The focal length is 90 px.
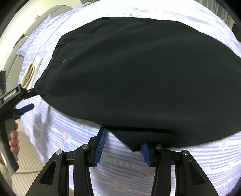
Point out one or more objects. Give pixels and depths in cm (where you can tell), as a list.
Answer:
- pants (143,75): 11.7 cm
- beige garment (29,74)

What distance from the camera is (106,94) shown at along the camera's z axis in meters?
0.124

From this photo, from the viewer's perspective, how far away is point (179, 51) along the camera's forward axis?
112 mm

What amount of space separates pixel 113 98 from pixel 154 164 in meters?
0.090

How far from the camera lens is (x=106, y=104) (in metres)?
0.121

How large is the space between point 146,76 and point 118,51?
0.063 meters

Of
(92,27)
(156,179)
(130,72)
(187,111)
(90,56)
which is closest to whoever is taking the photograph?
(156,179)

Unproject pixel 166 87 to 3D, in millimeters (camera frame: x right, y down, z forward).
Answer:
(56, -20, 107)

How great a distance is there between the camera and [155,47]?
0.398 feet

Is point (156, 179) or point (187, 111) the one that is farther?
point (187, 111)

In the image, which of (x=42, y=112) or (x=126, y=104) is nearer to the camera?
(x=126, y=104)

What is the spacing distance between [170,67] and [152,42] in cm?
5.6

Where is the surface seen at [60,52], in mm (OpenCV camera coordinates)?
(-169, -142, 188)

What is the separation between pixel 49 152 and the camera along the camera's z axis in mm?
167

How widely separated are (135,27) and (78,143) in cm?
24.6

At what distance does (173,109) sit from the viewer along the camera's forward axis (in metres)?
0.098

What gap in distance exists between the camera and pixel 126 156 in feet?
0.371

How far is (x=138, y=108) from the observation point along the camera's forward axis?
10.9 centimetres
